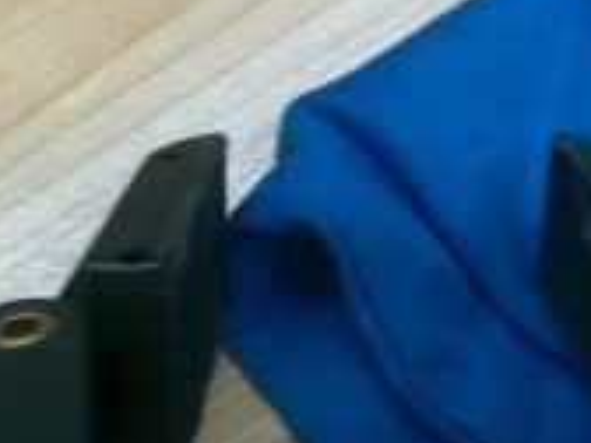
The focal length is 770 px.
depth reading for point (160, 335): 69 millimetres
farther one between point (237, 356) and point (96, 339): point (237, 356)
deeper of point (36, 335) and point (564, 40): point (564, 40)
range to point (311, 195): 93 millimetres
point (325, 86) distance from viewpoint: 118 millimetres
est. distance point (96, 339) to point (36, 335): 6 millimetres
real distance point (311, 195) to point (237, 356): 21 millimetres
